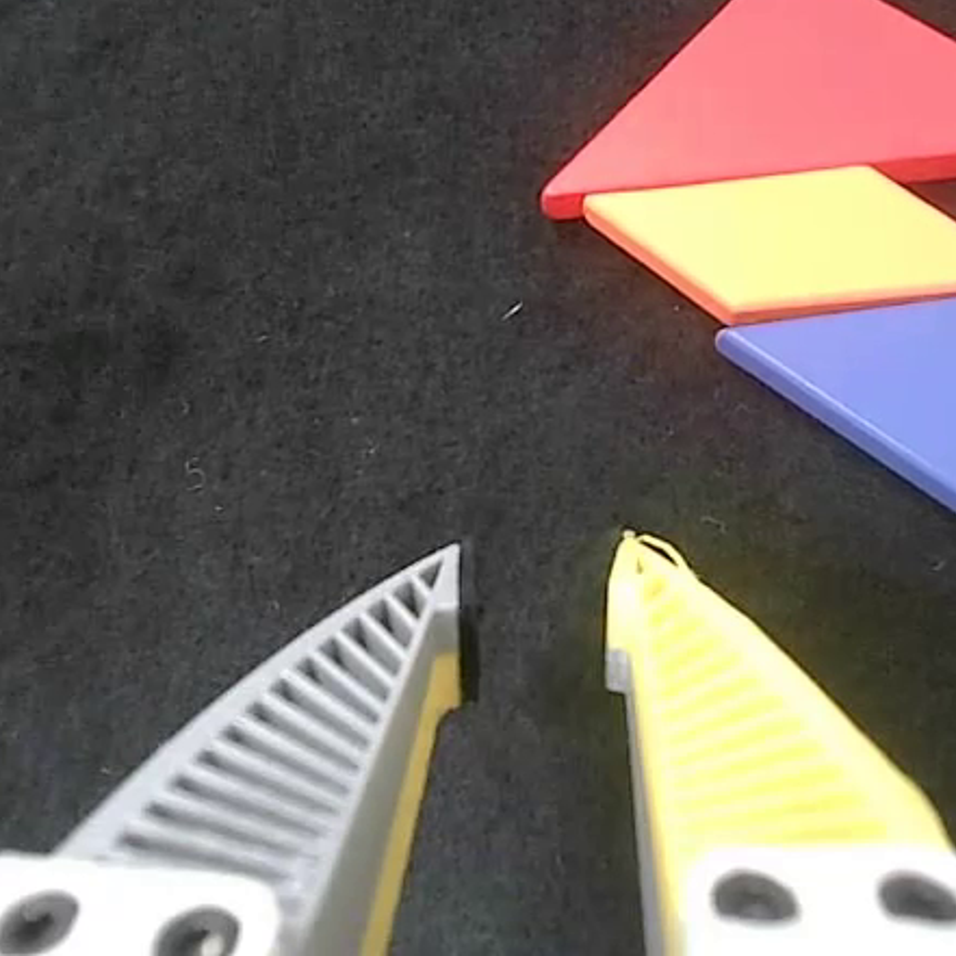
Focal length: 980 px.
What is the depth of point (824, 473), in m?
0.157
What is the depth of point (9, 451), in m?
0.178
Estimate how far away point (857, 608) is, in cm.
15.0
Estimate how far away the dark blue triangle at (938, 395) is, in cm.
15.2
